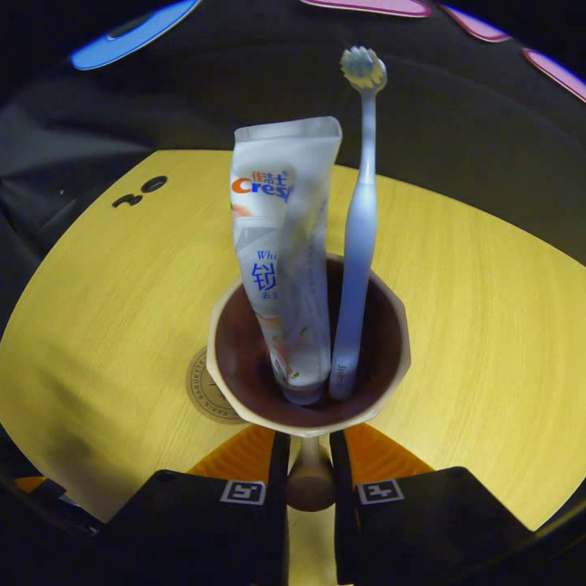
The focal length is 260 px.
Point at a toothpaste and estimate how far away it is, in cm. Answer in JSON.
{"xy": [284, 269], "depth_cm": 8.4}
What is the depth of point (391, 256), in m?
0.305
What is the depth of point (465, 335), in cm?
25.4
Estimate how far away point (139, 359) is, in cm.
25.3
